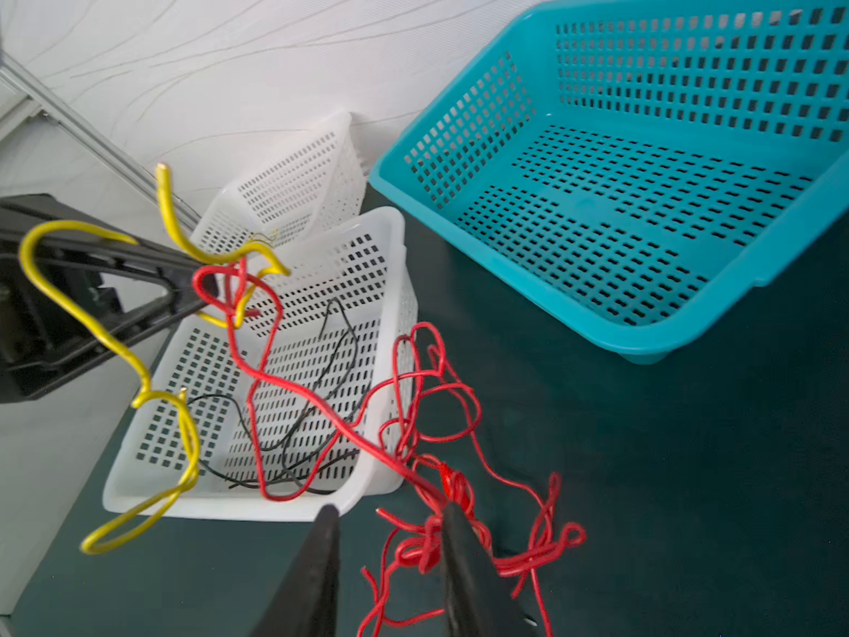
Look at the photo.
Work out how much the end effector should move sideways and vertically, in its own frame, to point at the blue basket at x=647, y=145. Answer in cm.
right 26.5; up 6.8

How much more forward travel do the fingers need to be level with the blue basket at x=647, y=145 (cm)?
34.4

